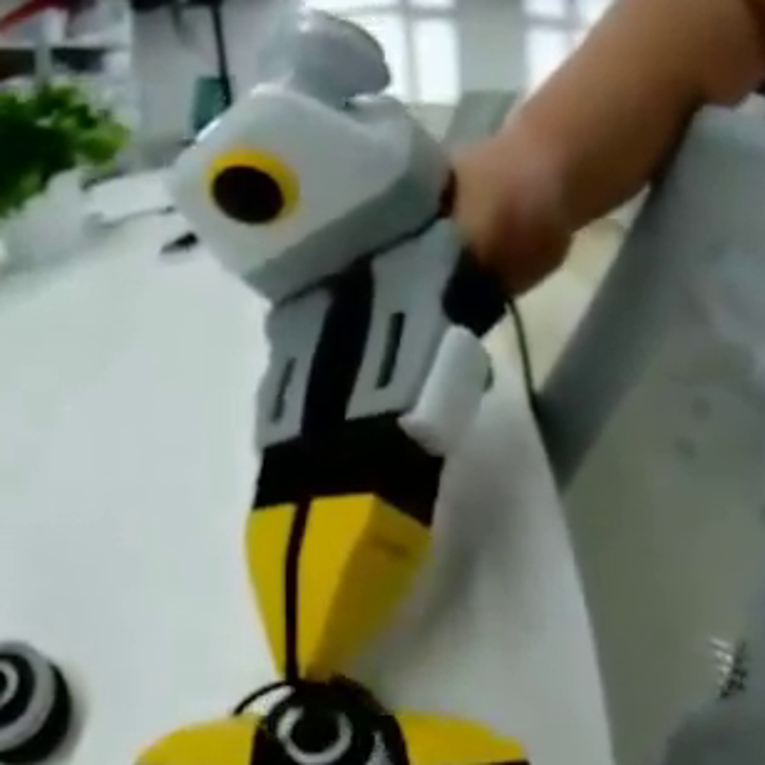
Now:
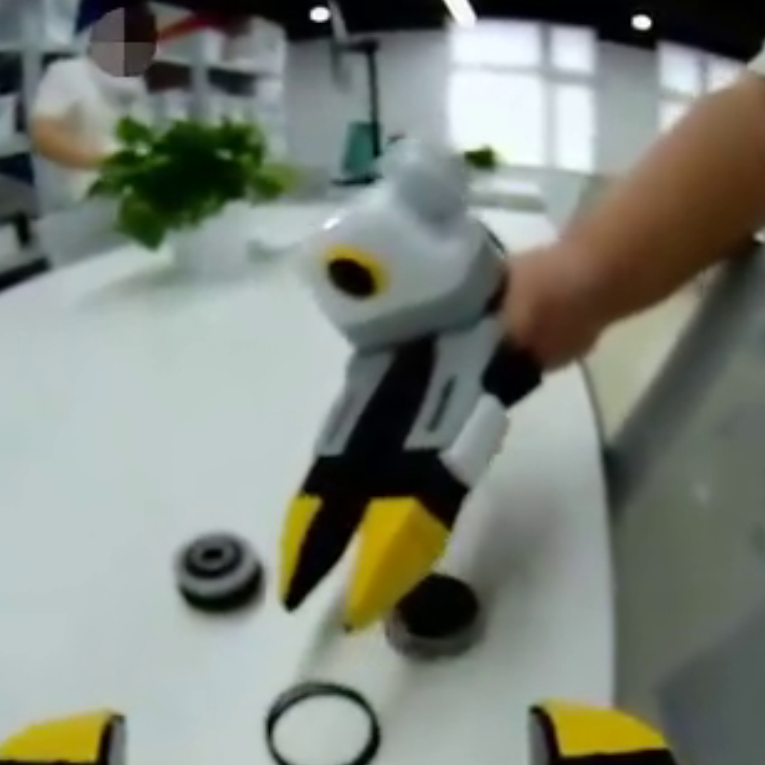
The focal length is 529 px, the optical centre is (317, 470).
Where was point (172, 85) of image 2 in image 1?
[16, 73]
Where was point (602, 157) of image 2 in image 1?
[467, 90]
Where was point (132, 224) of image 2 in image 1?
out of view
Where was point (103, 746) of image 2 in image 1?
on the gripper
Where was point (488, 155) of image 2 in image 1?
hidden
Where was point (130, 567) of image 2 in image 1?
out of view
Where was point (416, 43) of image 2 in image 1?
out of view
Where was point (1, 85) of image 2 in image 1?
out of view
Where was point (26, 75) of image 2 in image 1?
out of view
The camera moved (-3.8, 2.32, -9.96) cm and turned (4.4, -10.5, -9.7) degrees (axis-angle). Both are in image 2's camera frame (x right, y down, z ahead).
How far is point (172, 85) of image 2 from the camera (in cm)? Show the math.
Same point in image 1: (16, 73)
Lens distortion: too large to triangulate
Depth by eye ≈ 281.1 cm
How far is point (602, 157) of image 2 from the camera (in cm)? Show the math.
Same point in image 1: (467, 90)
Lens distortion: too large to triangulate
Depth by eye ≈ 352.4 cm
